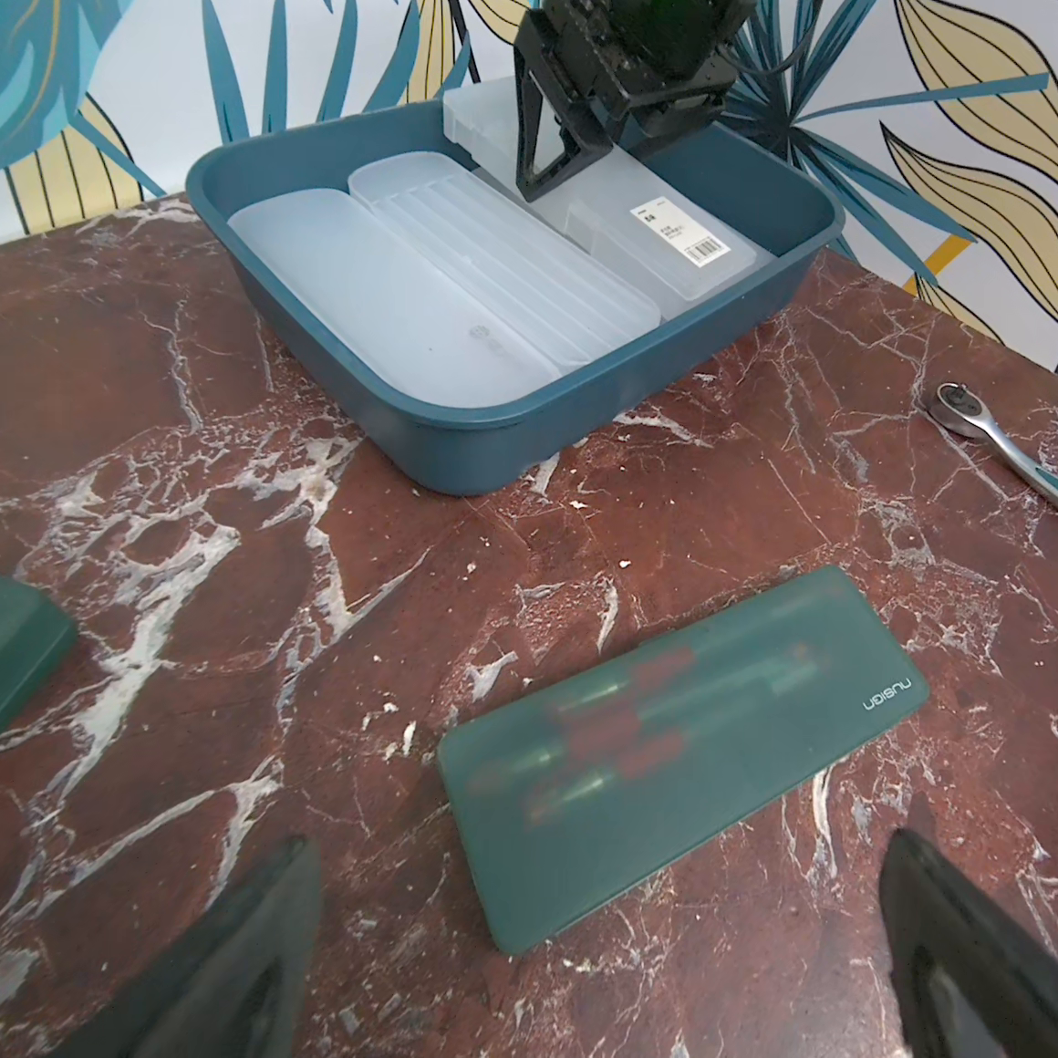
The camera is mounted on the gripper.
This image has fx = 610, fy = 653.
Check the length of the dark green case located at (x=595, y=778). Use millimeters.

Approximately 194 mm

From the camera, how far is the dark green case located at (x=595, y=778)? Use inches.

Approximately 8.7 in

